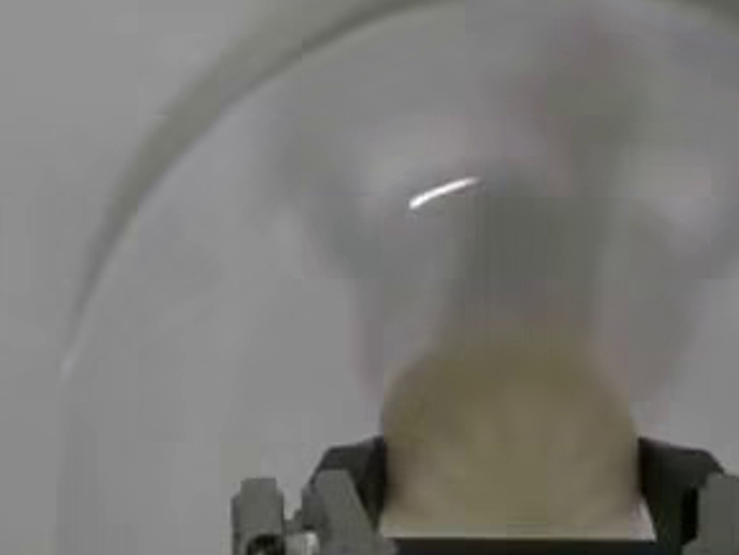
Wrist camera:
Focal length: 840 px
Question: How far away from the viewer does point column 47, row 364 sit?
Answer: The distance from the camera to point column 47, row 364 comes out to 28.3 centimetres.

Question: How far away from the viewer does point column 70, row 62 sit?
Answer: The distance from the camera to point column 70, row 62 comes out to 27.2 centimetres.

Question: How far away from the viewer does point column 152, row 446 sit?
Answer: The distance from the camera to point column 152, row 446 comes out to 27.7 centimetres.

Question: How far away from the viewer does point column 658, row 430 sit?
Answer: The distance from the camera to point column 658, row 430 comes out to 27.6 centimetres.

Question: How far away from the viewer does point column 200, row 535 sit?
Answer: The distance from the camera to point column 200, row 535 comes out to 28.6 centimetres.

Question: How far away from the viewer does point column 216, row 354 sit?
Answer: The distance from the camera to point column 216, row 354 comes out to 27.3 centimetres.

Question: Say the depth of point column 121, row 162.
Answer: Looking through the camera, point column 121, row 162 is about 27.5 centimetres away.

